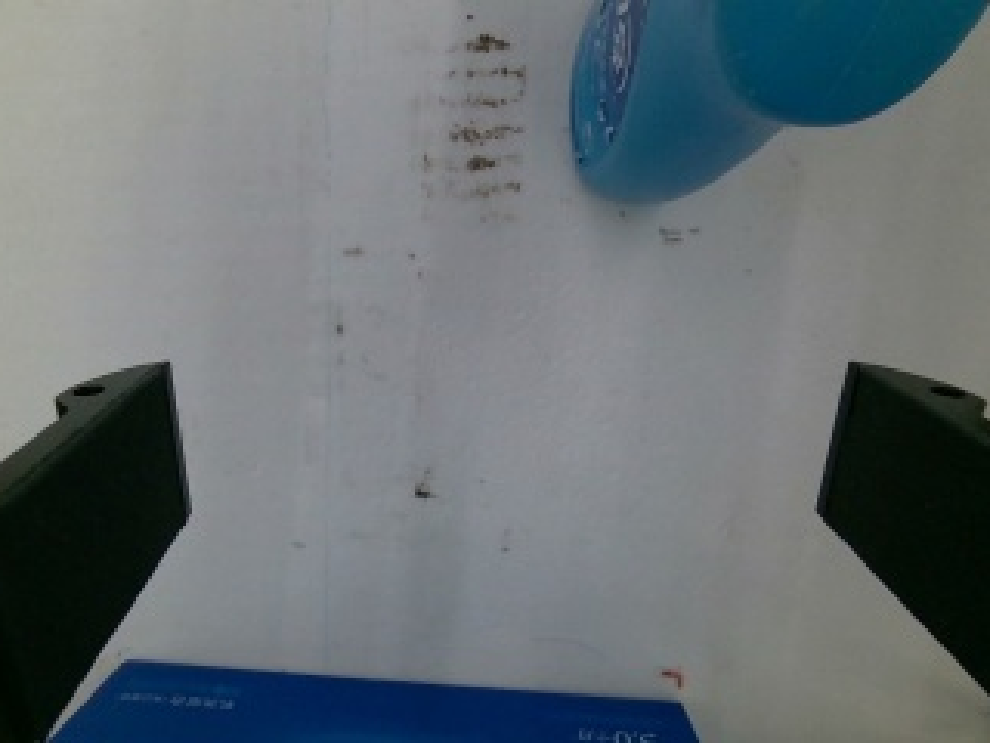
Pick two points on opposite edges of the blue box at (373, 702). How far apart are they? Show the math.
Real span ≈ 23.9 cm
Endpoints: (88, 702), (666, 702)
Span in the image = 666 - 88 = 578 px
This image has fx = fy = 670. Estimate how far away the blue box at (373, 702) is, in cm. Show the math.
Depth = focal length * real span / span in the image = 670 * 23.9 / 578 = 27.7 cm
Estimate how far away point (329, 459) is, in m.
0.282
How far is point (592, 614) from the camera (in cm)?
28.8
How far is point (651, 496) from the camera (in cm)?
28.0
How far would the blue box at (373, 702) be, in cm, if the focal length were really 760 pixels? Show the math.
Depth = focal length * real span / span in the image = 760 * 23.9 / 578 = 31.4 cm
